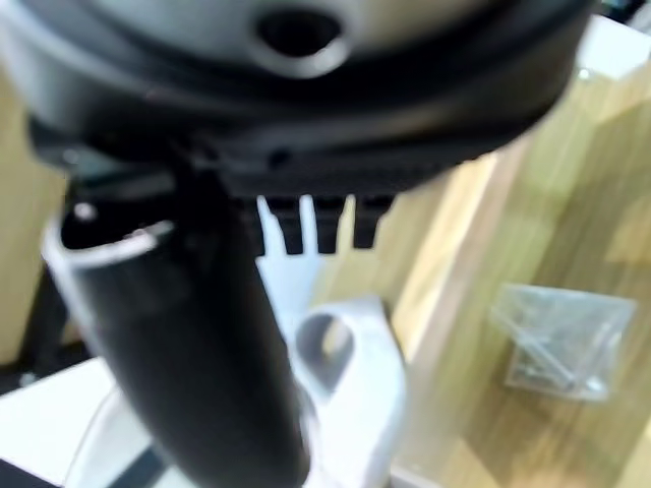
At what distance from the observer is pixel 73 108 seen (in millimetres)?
47

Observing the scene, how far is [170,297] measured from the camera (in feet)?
0.175

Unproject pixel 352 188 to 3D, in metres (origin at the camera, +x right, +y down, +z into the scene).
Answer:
(0.006, -0.014, 0.066)

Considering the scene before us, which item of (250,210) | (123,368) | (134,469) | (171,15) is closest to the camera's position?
(171,15)

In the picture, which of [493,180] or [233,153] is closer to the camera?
[233,153]

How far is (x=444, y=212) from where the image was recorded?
7.26 inches

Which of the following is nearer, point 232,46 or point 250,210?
point 232,46

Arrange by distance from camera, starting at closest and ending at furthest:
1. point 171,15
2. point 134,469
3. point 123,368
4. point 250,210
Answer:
point 171,15
point 123,368
point 250,210
point 134,469

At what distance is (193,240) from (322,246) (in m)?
0.101

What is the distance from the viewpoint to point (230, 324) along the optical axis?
0.061m

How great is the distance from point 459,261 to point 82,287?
168 mm

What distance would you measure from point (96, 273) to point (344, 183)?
0.047m

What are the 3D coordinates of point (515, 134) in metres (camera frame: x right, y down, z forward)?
(0.034, -0.021, 0.055)

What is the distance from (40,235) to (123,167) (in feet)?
1.837

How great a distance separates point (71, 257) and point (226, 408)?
41 mm

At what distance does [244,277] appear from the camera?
64 millimetres

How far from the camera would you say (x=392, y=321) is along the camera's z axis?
225 millimetres

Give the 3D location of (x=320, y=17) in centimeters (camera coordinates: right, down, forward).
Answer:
(-0.1, -3.0, 3.9)

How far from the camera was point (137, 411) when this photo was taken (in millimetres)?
65

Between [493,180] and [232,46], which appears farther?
[493,180]

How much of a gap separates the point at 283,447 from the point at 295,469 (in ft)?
0.034

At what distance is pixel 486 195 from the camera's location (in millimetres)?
169

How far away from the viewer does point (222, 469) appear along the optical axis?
0.073 m
